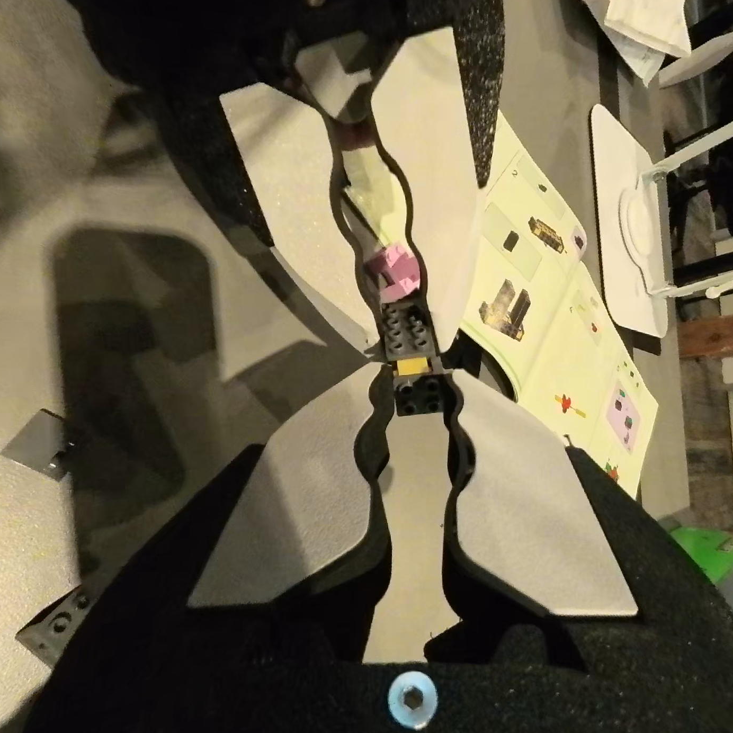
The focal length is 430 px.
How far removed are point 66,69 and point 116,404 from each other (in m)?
0.115

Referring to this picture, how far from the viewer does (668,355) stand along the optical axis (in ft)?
1.580

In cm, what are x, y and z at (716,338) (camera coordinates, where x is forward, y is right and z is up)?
(201.5, 181.0, 13.7)

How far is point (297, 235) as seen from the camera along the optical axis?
141 millimetres

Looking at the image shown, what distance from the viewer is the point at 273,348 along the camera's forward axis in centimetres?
19.3

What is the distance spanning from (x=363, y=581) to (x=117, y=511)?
0.118 metres

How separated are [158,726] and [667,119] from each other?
12.207ft

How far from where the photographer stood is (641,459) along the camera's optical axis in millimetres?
393

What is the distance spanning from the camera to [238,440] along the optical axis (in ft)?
0.582

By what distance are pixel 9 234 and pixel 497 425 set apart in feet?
0.519

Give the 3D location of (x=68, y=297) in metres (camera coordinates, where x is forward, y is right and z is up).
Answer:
(0.155, -0.096, 0.021)

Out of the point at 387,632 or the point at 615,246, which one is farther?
the point at 615,246

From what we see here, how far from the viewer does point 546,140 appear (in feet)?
1.193

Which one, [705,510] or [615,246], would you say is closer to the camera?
[615,246]

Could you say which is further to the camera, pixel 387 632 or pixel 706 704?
pixel 387 632

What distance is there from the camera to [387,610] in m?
0.203

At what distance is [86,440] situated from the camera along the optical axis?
0.492ft

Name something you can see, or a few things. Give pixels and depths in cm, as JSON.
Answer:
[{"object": "black plate", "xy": [407, 328], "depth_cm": 15.1}, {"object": "white stand", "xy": [629, 226], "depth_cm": 43.1}, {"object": "small black brick", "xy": [419, 400], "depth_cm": 13.6}, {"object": "open instruction booklet", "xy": [569, 314], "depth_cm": 34.3}]
